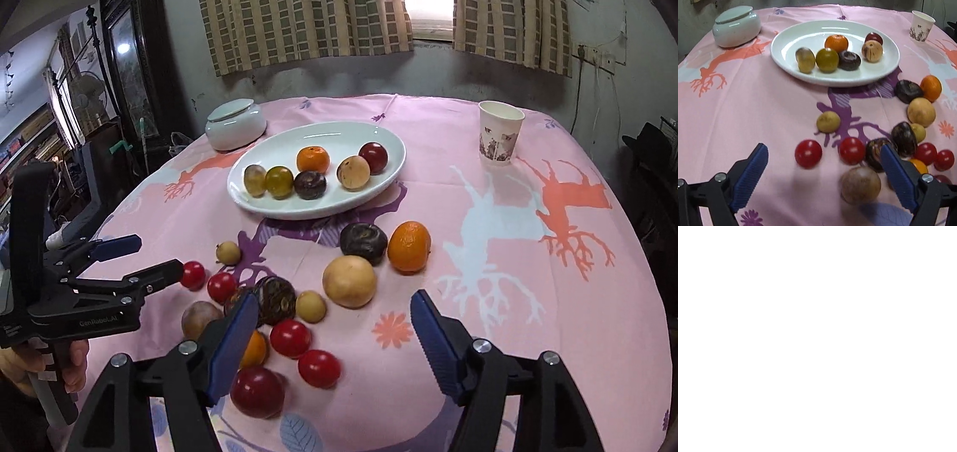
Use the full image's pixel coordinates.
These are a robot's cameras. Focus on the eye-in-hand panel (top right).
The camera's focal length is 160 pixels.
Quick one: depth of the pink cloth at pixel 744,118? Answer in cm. 21.5 centimetres
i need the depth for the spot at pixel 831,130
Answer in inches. 7.7 inches
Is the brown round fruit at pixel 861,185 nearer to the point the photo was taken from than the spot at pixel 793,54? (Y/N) Y
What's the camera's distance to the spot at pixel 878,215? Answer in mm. 137 millimetres
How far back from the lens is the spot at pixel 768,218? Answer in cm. 13.7 centimetres
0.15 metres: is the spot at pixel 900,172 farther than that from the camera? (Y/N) N
